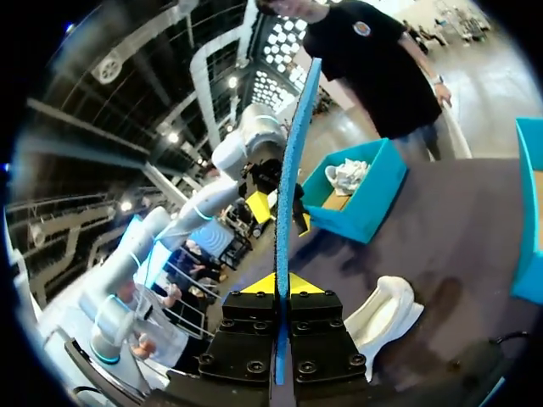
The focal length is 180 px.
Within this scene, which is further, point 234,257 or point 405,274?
point 234,257

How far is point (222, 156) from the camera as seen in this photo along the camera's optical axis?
444 mm

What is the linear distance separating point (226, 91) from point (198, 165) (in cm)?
353.0

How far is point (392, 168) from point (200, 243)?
334.2 cm

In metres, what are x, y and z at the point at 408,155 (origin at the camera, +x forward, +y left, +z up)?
(0.523, -0.463, 0.196)

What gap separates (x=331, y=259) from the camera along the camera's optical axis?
20.84 inches

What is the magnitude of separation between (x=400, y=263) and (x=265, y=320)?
0.38 m

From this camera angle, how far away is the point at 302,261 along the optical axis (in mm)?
639

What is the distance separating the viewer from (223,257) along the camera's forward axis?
11.229ft

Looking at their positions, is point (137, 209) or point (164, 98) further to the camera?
point (137, 209)

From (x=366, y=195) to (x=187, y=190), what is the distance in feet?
25.82

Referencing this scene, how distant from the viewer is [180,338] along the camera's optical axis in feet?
2.93

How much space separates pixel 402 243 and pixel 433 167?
0.902 ft

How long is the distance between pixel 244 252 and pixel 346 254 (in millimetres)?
3450

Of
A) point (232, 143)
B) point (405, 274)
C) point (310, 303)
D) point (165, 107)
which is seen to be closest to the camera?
point (310, 303)

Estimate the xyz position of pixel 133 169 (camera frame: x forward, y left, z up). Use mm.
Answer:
(4544, 5280, 1387)

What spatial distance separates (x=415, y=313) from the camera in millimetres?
212

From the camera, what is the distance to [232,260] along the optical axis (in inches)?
140.71

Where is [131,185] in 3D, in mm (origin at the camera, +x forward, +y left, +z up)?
(4967, 5787, 887)

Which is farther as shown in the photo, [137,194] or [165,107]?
[137,194]

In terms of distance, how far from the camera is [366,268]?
1.310ft

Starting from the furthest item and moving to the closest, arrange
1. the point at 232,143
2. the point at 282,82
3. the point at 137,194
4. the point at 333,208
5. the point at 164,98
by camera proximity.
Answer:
the point at 282,82 → the point at 137,194 → the point at 164,98 → the point at 333,208 → the point at 232,143

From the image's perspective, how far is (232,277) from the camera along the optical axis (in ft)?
10.68
